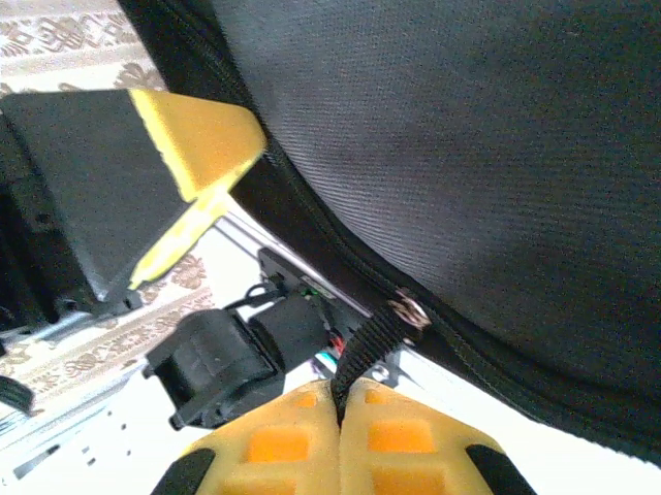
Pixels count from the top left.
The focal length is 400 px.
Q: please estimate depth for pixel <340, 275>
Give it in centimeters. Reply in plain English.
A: Along the camera's viewing axis, pixel <340, 275> is 12.5 cm out.
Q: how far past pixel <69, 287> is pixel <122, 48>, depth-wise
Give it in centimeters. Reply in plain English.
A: Relative to pixel <69, 287>, pixel <122, 48> is further back by 35.6 cm.
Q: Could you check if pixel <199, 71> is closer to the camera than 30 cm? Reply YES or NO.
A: YES.
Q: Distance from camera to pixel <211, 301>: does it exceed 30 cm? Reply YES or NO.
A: YES.
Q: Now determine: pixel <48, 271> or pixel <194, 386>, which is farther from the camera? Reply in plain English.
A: Between pixel <48, 271> and pixel <194, 386>, the more distant from the lens is pixel <194, 386>.
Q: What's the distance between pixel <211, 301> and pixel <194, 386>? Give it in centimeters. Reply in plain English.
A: The 3D distance between pixel <211, 301> and pixel <194, 386> comes to 42.3 cm.
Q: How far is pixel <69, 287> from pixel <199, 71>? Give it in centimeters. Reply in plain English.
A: The distance of pixel <69, 287> from pixel <199, 71> is about 9.0 cm.
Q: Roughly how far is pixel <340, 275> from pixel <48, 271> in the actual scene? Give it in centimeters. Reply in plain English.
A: distance from pixel <340, 275> to pixel <48, 271> is roughly 8.4 cm
